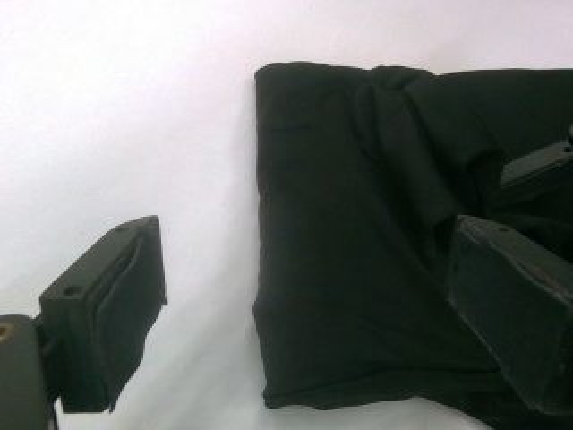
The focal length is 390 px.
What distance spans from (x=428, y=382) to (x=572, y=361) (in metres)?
0.088

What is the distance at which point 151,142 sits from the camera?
19.4 cm

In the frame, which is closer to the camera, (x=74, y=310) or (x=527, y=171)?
(x=74, y=310)

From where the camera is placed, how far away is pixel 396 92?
0.217 meters

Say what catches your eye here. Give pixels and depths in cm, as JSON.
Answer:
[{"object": "cloth", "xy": [369, 233], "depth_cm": 17.8}]

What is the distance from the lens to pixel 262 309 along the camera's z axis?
15.5 cm

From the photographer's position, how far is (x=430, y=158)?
197mm

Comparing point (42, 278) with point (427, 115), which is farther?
point (427, 115)

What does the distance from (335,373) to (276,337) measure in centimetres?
2.4

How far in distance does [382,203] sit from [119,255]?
136mm

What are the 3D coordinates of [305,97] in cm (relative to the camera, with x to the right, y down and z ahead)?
(1.0, -6.4, 21.5)

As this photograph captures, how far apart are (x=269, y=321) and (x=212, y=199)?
0.215 ft

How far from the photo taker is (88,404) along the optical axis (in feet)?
0.212

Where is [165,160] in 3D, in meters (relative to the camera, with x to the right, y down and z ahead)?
(-0.060, -0.027, 0.190)

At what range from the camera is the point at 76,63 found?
0.213 m

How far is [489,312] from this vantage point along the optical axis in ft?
0.267

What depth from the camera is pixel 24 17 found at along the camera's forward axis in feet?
0.737

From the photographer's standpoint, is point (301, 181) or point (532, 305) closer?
point (532, 305)
